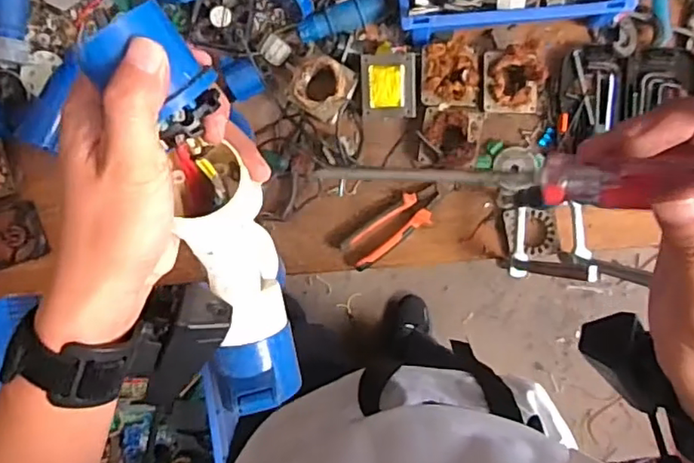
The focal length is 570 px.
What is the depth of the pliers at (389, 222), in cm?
82.5
